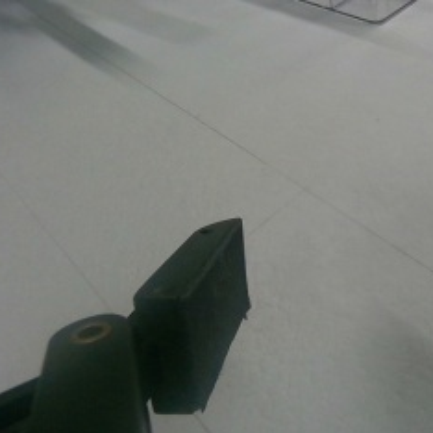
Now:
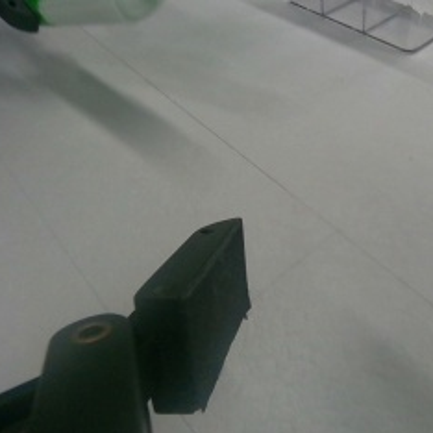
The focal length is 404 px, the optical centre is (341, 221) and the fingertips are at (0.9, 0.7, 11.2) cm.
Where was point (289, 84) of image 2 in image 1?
[259, 62]
